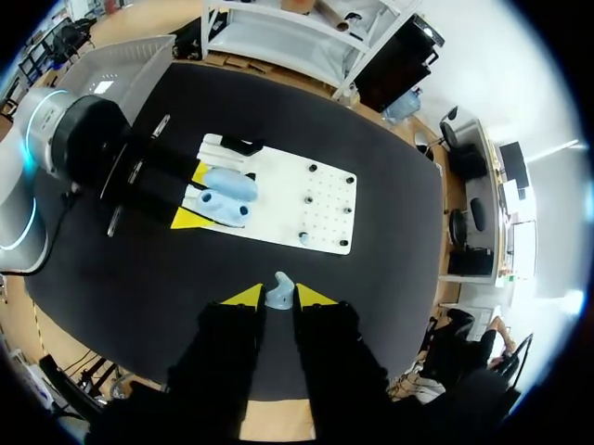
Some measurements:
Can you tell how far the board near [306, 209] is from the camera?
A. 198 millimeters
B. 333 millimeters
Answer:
B
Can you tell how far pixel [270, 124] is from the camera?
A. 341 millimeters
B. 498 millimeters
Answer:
A
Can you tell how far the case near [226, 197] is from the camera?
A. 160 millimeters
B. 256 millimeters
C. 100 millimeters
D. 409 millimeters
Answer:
A
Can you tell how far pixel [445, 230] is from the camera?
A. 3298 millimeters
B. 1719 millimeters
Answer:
B
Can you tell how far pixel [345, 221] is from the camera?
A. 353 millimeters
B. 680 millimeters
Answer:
A
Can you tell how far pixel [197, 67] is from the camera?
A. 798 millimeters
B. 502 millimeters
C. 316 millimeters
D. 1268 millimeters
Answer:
C
